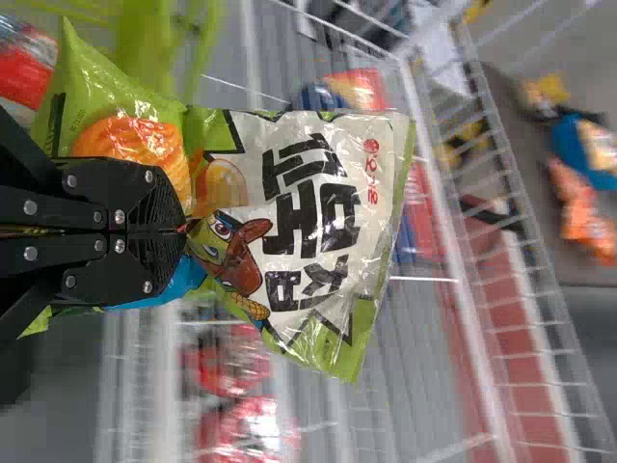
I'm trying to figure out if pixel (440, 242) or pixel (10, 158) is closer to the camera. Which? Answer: pixel (10, 158)
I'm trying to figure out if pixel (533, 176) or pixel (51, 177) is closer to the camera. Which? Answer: pixel (51, 177)
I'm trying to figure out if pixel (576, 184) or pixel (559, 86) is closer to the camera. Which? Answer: pixel (576, 184)
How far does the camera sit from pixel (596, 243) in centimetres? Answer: 112.2
